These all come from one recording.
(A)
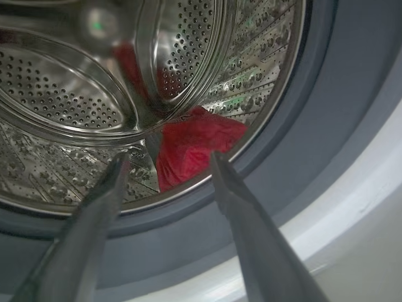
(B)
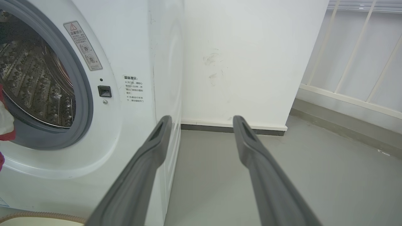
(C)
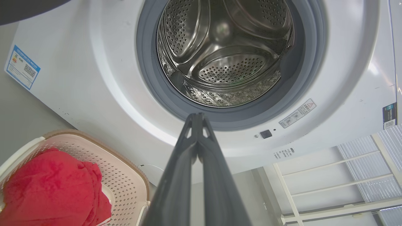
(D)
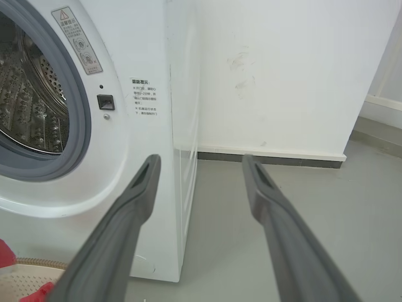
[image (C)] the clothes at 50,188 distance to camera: 30 cm
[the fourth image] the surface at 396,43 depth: 109 cm
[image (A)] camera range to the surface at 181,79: 50 cm
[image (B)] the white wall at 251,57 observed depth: 84 cm
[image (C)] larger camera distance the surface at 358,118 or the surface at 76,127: the surface at 76,127
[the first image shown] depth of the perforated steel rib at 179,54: 46 cm
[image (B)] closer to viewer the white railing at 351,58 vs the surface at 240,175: the surface at 240,175
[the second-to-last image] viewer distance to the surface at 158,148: 45 cm
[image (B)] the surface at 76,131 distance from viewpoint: 34 cm
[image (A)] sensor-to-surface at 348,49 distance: 15 cm
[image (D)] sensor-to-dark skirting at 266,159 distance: 100 cm
